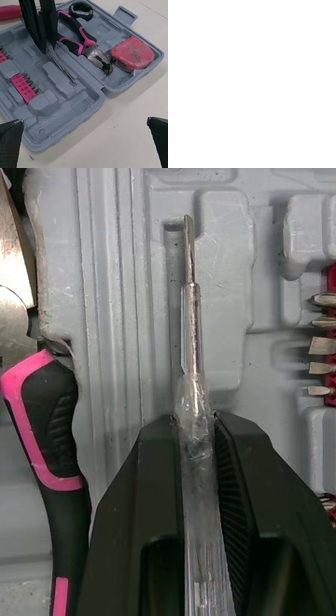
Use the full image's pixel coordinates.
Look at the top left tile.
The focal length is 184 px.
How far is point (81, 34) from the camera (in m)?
0.300
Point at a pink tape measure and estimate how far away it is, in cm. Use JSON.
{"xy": [133, 51], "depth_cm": 28.3}
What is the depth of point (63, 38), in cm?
29.6
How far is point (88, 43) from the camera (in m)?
0.292
